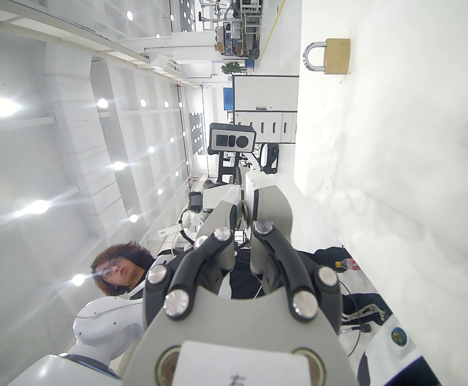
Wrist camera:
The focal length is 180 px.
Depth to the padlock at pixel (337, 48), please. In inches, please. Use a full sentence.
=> The distance from the camera to the padlock at pixel (337, 48) is 8.8 in.
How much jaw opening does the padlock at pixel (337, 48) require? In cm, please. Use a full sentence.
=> The true width of the padlock at pixel (337, 48) is 4.3 cm.
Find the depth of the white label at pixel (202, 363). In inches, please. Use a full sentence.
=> The camera is separated from the white label at pixel (202, 363) by 1.7 in.
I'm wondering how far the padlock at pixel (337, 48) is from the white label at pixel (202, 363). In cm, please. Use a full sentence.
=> The direct distance between the white label at pixel (202, 363) and the padlock at pixel (337, 48) works out to 33.1 cm.
